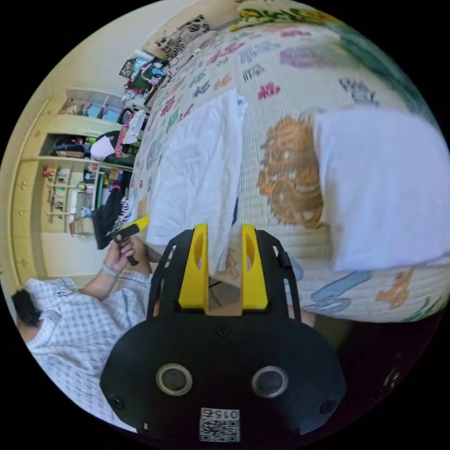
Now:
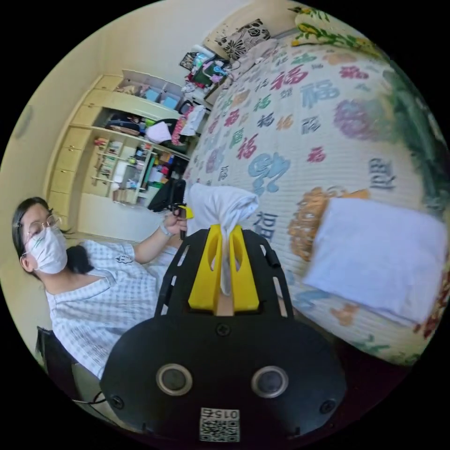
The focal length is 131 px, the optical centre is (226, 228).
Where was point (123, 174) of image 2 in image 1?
[76, 202]
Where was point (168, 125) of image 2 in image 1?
[110, 138]
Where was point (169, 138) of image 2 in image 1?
[113, 152]
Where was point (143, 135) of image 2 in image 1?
[88, 155]
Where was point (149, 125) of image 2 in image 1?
[92, 143]
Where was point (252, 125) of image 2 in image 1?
[187, 100]
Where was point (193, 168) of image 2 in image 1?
[136, 172]
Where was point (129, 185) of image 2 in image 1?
[83, 214]
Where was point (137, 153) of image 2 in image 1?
[85, 177]
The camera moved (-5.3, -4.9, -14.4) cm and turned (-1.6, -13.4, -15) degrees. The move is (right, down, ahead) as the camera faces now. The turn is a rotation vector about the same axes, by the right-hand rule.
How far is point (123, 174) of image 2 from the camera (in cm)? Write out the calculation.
Match in image 1: (76, 202)
Lens distortion: too large to triangulate
Depth by eye ≈ 235.4 cm
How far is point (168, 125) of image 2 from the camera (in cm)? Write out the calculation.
Match in image 1: (110, 138)
Lens distortion: too large to triangulate
Depth by eye ≈ 165.0 cm
